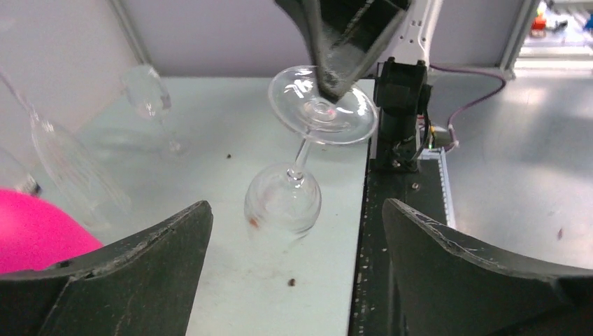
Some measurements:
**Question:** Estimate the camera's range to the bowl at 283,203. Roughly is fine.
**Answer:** around 24 cm

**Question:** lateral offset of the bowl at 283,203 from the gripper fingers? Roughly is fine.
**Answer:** 1 cm to the left

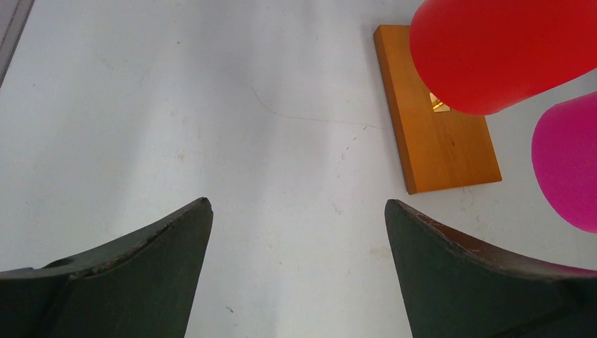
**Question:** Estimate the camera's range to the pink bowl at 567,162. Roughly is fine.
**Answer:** around 17 cm

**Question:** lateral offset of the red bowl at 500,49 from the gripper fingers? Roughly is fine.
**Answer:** 9 cm to the right

